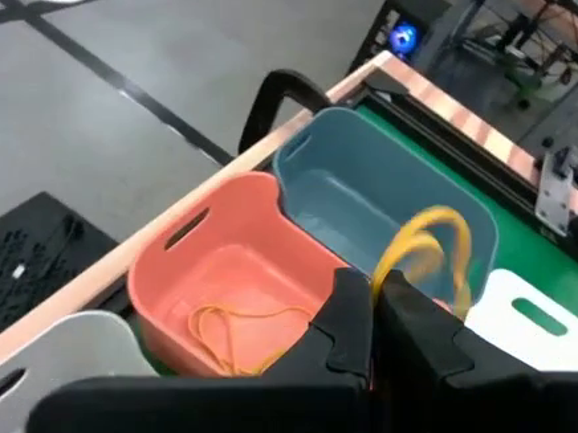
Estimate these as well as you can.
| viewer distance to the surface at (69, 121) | 4.7 ft. |
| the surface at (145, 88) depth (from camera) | 5.4 ft. |
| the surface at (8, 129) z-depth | 4.4 ft. |
